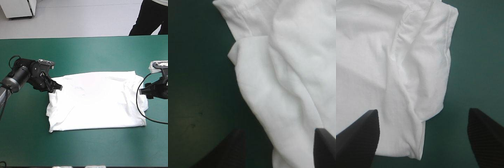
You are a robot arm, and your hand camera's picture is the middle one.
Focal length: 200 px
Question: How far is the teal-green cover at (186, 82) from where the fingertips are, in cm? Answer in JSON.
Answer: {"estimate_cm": 14.0}

